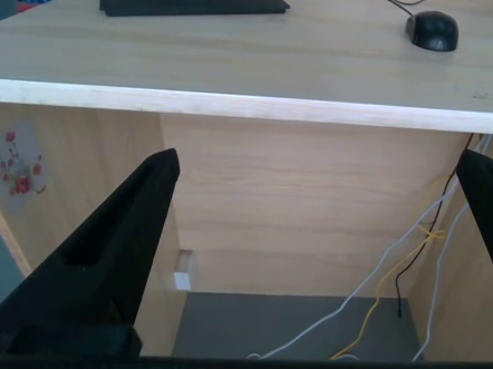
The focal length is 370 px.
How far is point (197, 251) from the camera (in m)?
1.10
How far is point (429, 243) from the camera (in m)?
1.05
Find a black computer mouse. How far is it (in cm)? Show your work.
Location: (432, 27)
Endpoints: (406, 31), (457, 31)
Apparent size = 457 − 406 = 51 px
Physical size ≈ 5.6 cm
Distance = focal length × physical size ÷ apparent size = 370 × 5.6 ÷ 51 = 40.6 cm
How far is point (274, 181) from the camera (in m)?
0.93
